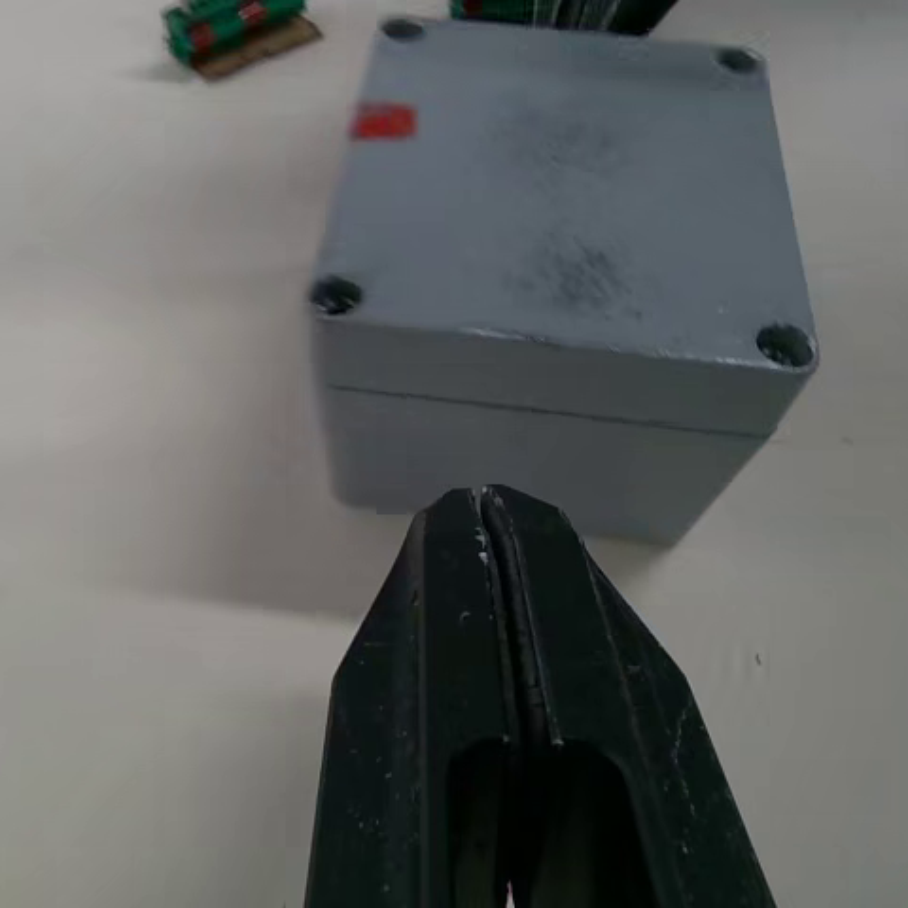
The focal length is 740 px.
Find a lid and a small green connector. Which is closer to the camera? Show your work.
Lid: pixel (557, 192), depth ≈ 11.3 cm
Small green connector: pixel (237, 29), depth ≈ 21.2 cm
Depths: 11.3 < 21.2
Closer: lid
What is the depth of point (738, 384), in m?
0.100
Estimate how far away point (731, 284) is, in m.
0.105
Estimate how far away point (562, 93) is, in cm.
12.6
